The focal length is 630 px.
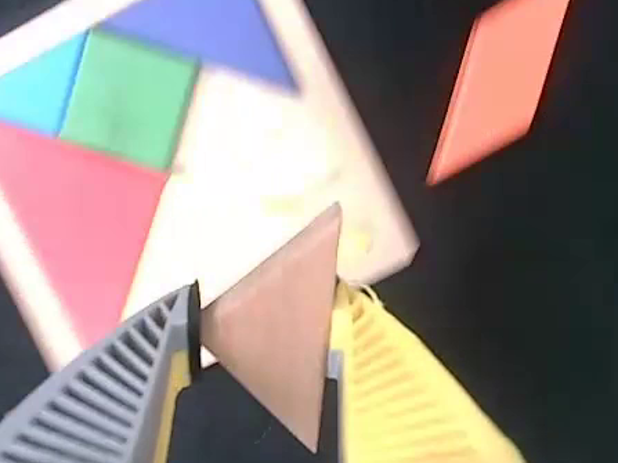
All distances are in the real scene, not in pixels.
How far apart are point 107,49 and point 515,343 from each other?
6.52 inches

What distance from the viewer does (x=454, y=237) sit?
0.705 ft

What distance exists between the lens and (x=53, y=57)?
0.634 feet

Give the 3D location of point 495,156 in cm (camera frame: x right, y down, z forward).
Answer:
(6.1, -2.5, 21.3)

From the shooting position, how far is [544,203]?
8.51 inches

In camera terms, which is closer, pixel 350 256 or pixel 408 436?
pixel 408 436

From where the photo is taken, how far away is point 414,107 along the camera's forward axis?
209 millimetres

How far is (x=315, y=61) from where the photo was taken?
20.2 centimetres

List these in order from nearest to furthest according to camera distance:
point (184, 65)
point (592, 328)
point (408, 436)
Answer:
1. point (408, 436)
2. point (184, 65)
3. point (592, 328)

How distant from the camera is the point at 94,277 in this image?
203 millimetres

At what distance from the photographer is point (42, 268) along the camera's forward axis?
0.661ft

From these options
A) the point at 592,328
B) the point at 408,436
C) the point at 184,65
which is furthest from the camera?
the point at 592,328

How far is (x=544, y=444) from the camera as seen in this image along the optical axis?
8.89 inches

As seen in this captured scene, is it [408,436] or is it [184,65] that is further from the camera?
[184,65]

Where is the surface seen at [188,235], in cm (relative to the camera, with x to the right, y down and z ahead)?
(-4.0, 0.1, 20.4)

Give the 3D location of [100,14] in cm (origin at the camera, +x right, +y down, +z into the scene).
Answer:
(-6.6, -6.9, 19.3)

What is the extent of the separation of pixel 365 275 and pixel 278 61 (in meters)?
0.076

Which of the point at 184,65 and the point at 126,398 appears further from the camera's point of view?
the point at 184,65

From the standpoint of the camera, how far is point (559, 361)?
223 mm

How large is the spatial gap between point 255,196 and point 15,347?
0.311 ft

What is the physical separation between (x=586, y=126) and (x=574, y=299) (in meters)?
0.057

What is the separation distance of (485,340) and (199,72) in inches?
5.12

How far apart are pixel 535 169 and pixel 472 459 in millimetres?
146
